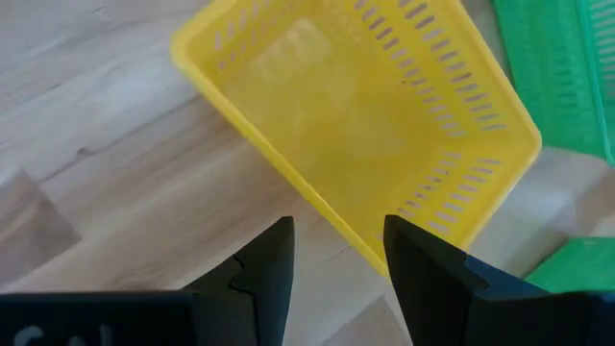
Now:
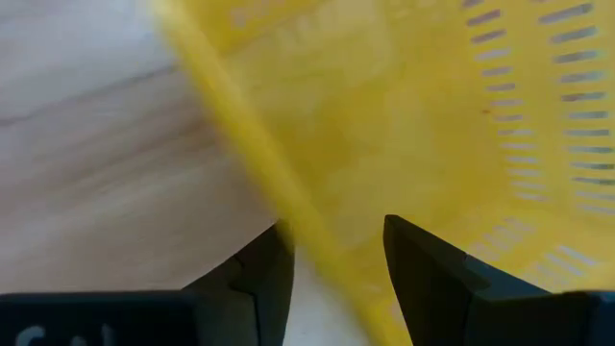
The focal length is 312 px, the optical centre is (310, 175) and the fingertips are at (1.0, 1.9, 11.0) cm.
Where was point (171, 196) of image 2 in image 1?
[209, 179]
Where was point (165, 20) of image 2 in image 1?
[183, 73]
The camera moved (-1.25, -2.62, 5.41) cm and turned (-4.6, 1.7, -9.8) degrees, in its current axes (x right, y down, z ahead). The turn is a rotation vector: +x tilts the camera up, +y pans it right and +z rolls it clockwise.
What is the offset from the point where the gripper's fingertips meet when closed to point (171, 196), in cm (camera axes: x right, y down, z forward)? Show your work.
Same point in image 1: (209, 179)
Lens distortion: small
Without the rotation = (209, 179) rotated by (4.6, -1.7, 9.8) degrees = (201, 136)
Disparity in y = 136 - 196 = -60 px
Pixels from centre = 136 - 175 = -39 px
Depth = (focal length × move down - pixels from centre × move ahead) / disparity = (312 × (-2.62) - (-39) × 5.41) / (-60) = (-817.44 - (-210.99)) / (-60) = -606.45 / (-60) = 10.1 cm
Right of the camera = (x - centre x) × depth / focal length = (171 - 310) × 10.1 / 312 = -4.5 cm
Down from the camera = (y - centre y) × depth / focal length = (196 - 175) × 10.1 / 312 = 0.7 cm
From the fingertips = (right, down, depth) - fingertips = (-4.5, 0.7, 10.1) - (1.0, 1.9, 11.0) = (-5.5, -1.2, -0.9) cm
Would the fingertips close on that exact spot? no
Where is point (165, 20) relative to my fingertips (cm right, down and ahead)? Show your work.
Same point in image 1: (183, 73)
Lens distortion: small
Without the rotation = (183, 73) rotated by (4.6, -1.7, 9.8) degrees = (190, 21)
Disparity in x = 190 - 165 = 25 px
Pixels from centre = 190 - 310 = -120 px
Depth = (focal length × move right - pixels from centre × move ahead) / disparity = (312 × (-1.25) - (-120) × 5.41) / 25 = (-390 - (-649.2)) / 25 = 259.2 / 25 = 10.4 cm
Right of the camera = (x - centre x) × depth / focal length = (165 - 310) × 10.4 / 312 = -4.8 cm
Down from the camera = (y - centre y) × depth / focal length = (20 - 175) × 10.4 / 312 = -5.2 cm
From the fingertips = (right, down, depth) - fingertips = (-4.8, -5.2, 10.4) - (1.0, 1.9, 11.0) = (-5.8, -7.1, -0.6) cm
Would the fingertips close on that exact spot? no
